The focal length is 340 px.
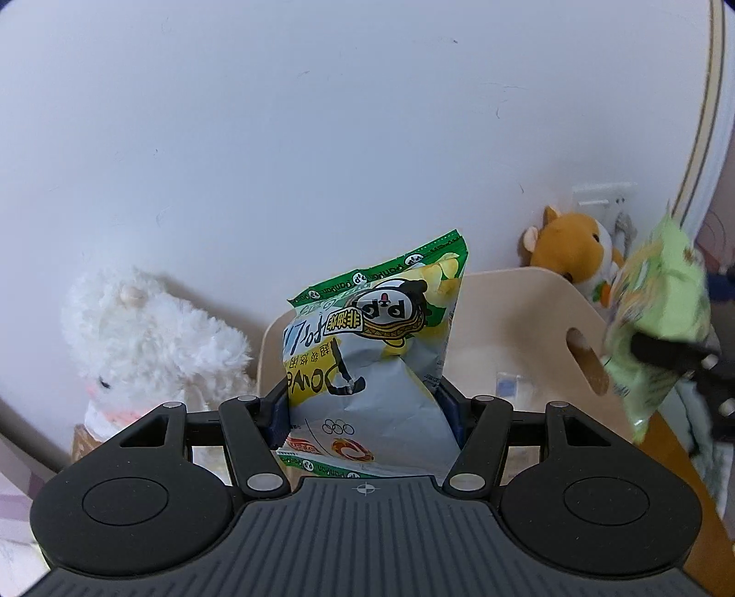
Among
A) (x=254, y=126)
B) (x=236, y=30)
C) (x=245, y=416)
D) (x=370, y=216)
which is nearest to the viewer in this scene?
(x=245, y=416)

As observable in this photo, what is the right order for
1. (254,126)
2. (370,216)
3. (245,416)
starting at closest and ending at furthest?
1. (245,416)
2. (254,126)
3. (370,216)

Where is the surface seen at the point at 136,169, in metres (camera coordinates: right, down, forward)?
(-0.161, -0.094, 0.186)

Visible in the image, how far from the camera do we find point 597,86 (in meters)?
0.246

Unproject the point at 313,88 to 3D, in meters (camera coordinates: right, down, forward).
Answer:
(-0.040, -0.167, 0.225)

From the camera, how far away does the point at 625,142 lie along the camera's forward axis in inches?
11.71

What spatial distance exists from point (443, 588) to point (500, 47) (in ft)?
1.102

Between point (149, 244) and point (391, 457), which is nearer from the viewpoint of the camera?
point (391, 457)

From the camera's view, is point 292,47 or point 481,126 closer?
point 292,47

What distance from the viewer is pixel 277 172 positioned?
253 millimetres

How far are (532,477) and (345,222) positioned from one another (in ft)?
0.928

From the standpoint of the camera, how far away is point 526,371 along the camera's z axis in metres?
0.380

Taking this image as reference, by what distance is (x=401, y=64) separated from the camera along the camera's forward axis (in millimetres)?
224

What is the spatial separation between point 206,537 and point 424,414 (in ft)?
0.255

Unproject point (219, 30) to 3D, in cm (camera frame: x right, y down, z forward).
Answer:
(-10.0, -18.7, 16.0)

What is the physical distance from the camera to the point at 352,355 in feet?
0.357

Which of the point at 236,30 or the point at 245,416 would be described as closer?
the point at 245,416

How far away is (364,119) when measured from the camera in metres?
0.255

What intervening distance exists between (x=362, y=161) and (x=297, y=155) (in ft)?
0.193

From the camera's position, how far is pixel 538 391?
36.4 centimetres

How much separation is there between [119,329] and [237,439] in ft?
0.557

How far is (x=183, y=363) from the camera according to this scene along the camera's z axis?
198 mm

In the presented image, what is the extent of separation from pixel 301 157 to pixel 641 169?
451 mm
